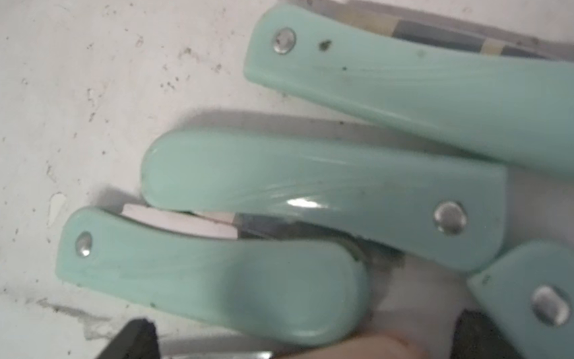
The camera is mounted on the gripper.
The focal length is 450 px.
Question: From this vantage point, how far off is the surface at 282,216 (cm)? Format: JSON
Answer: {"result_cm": 11.9}

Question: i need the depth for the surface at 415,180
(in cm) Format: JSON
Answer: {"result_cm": 10.4}

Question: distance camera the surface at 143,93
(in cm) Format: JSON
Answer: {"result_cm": 14.7}

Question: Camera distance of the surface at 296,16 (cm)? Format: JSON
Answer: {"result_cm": 11.5}

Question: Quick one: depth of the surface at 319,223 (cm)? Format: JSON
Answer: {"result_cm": 11.5}

